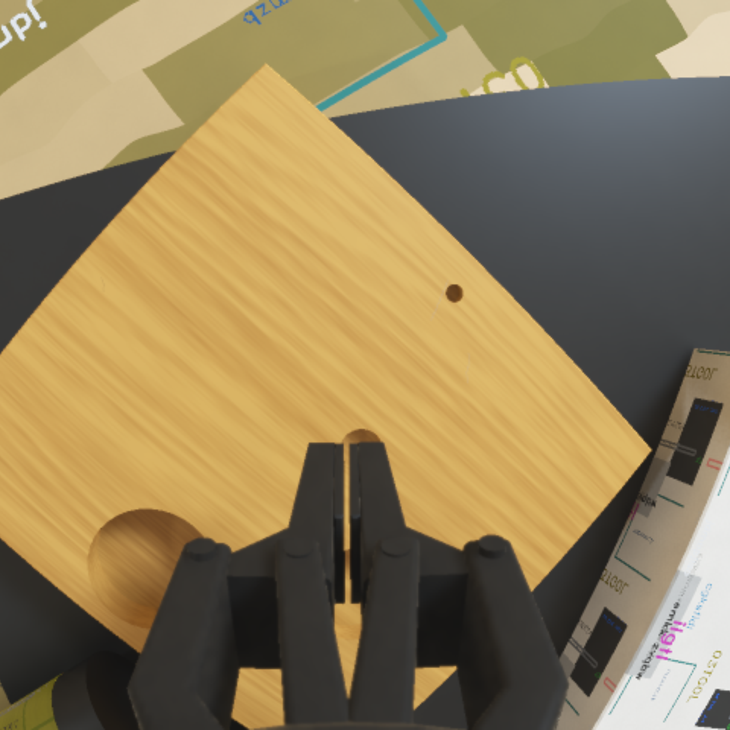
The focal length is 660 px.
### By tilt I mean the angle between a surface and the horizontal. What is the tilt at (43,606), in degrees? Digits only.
0

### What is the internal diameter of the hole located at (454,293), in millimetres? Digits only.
5

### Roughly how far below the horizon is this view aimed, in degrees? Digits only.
79

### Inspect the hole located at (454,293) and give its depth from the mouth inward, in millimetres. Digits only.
4

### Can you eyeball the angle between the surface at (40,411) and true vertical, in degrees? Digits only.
90

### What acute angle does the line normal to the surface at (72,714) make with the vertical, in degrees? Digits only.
47

